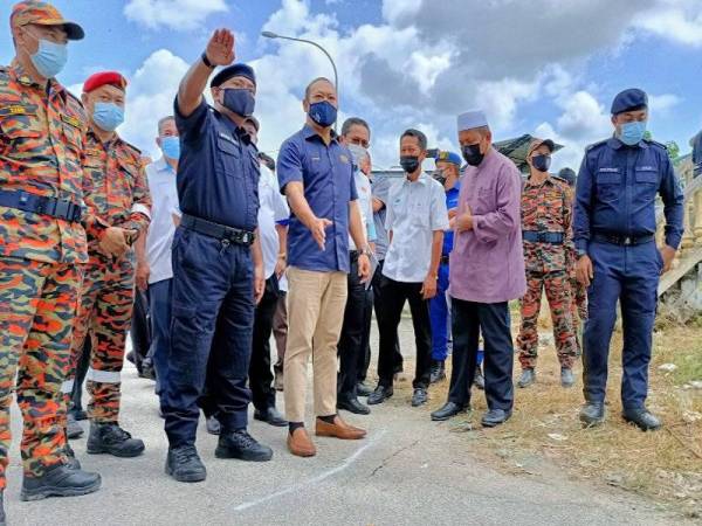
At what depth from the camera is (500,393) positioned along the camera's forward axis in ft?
14.6

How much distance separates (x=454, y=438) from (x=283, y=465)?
1200 mm

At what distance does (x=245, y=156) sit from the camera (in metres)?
3.43

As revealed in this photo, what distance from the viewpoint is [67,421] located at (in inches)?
144

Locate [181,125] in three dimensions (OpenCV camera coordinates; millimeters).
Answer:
(-811, -660, 3045)

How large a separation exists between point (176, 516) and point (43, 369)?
0.87 m

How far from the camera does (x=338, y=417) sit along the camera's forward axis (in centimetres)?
403

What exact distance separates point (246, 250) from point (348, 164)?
42.1 inches

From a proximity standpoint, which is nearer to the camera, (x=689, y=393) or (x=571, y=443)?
(x=571, y=443)

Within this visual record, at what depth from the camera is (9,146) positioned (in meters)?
2.61

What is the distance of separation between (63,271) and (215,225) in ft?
2.46

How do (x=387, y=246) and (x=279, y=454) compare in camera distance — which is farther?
(x=387, y=246)

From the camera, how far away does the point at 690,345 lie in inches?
275

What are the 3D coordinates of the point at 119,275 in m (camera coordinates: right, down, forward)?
(-1.28, 0.07, 3.53)

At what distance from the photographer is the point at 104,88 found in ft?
11.7

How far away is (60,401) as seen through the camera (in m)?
3.00

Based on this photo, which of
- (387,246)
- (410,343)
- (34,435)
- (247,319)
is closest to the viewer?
(34,435)

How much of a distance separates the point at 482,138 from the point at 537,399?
211 centimetres

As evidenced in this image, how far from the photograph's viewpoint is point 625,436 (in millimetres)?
3922

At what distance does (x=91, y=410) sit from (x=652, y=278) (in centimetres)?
361

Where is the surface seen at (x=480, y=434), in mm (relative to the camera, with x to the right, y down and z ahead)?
(838, 1111, 4113)

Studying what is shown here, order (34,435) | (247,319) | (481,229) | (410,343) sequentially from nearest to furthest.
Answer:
(34,435) < (247,319) < (481,229) < (410,343)

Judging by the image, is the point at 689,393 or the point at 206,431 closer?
the point at 206,431
